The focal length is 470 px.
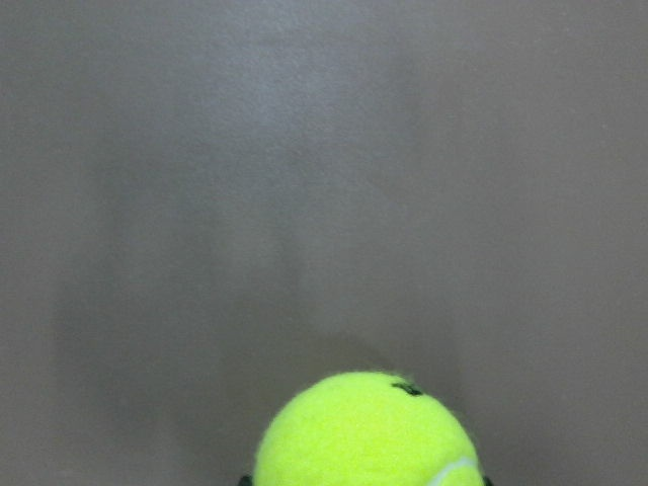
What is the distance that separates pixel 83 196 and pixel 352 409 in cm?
13.9

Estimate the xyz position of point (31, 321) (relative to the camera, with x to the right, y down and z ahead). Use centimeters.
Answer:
(-11.2, 3.1, 17.9)

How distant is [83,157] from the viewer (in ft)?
0.64

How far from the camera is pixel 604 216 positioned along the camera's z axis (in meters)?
0.21

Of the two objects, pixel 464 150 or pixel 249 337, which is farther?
pixel 464 150

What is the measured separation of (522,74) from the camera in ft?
0.74

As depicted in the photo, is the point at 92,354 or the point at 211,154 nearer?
the point at 92,354

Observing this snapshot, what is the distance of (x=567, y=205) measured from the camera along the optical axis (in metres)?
0.21

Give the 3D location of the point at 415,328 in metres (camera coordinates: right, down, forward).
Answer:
(0.038, 0.036, 0.194)

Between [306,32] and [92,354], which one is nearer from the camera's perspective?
[92,354]

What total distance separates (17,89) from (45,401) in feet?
0.42

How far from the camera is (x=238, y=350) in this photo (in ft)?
0.60

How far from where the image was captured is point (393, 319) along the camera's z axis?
19.4 cm

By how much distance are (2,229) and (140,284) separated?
59 mm

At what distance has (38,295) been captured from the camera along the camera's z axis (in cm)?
18.1

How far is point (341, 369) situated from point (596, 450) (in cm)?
11.1

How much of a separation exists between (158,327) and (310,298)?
0.06 metres

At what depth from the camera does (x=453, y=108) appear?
218 mm

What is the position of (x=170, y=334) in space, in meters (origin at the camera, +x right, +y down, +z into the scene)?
(-0.060, 0.037, 0.183)

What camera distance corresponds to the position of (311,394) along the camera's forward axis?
145 mm

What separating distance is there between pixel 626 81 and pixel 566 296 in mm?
117
